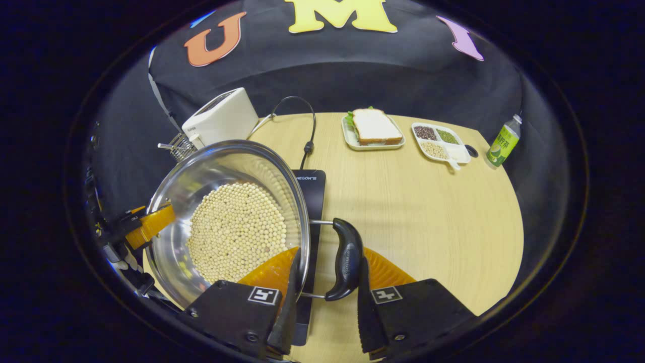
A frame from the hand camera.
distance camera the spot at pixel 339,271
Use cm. The spot at pixel 339,271 sits about 10.3 cm away.
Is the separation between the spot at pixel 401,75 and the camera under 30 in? Yes.
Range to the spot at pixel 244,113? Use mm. Estimated at 403 mm.
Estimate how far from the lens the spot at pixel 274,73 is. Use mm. That's 419 mm.
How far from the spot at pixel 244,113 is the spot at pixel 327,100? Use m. Straight line: 0.304 m.
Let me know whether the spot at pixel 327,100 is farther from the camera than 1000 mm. No.
